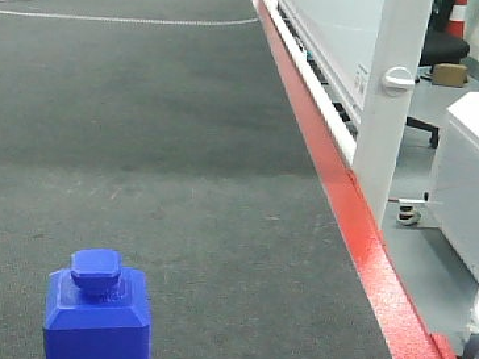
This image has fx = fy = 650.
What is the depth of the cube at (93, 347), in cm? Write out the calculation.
True span ~ 4.5 cm
Opposite edges: (45, 347), (150, 347)
Span in the image = 150 - 45 = 105 px
Depth = focal length * true span / span in the image = 650 * 4.5 / 105 = 27.9 cm
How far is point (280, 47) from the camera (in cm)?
107.3
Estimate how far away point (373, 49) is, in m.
0.633
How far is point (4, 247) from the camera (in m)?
0.470
